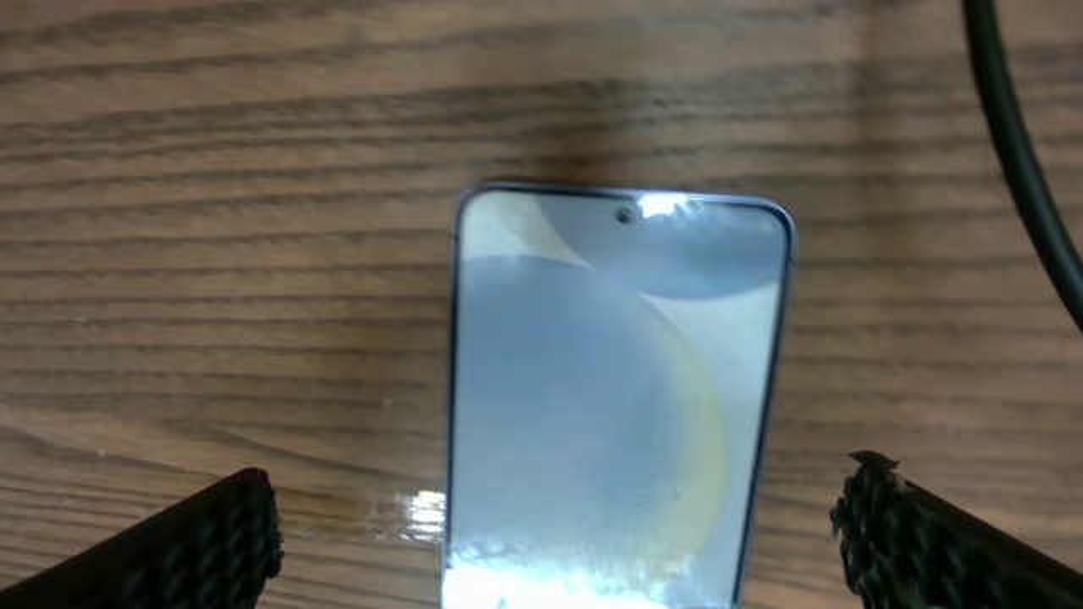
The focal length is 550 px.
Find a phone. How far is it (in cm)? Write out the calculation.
Position in the image: (621, 285)
Opposite edges: (451, 394), (767, 406)
Size in pixels = sqrt((767 - 451)^2 + (406 - 394)^2) = 316 px
Actual size ≈ 7.5 cm
Depth = focal length * actual size / size in pixels = 550 * 7.5 / 316 = 13.1 cm
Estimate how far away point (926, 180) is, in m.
0.12
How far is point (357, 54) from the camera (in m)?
0.12
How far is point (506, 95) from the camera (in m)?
0.12
